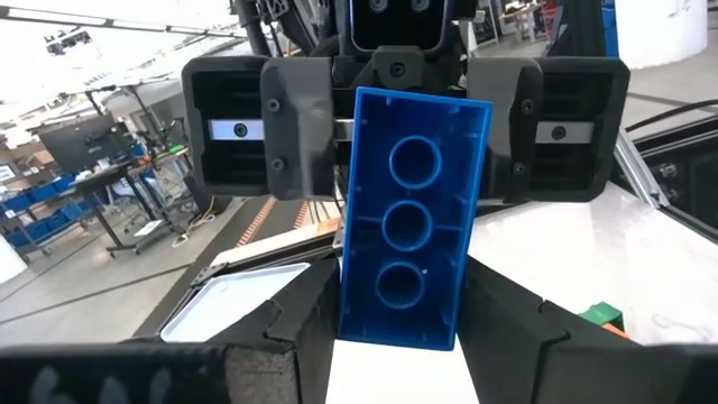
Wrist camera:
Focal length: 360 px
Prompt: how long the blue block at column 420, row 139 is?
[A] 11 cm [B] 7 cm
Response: B

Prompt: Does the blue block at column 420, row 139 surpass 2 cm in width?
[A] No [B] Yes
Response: B

